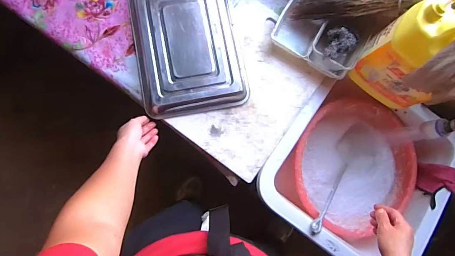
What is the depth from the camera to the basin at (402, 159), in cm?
84.4
